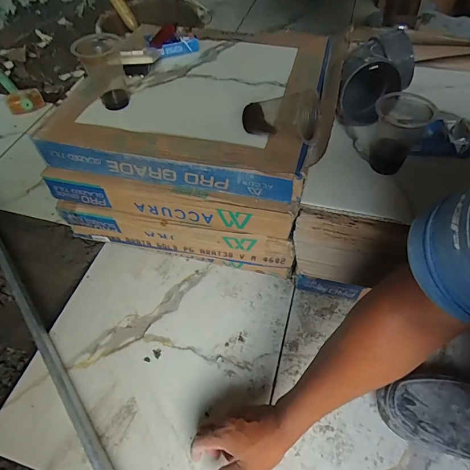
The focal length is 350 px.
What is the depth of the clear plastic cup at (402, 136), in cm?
46.8
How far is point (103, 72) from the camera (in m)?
0.51
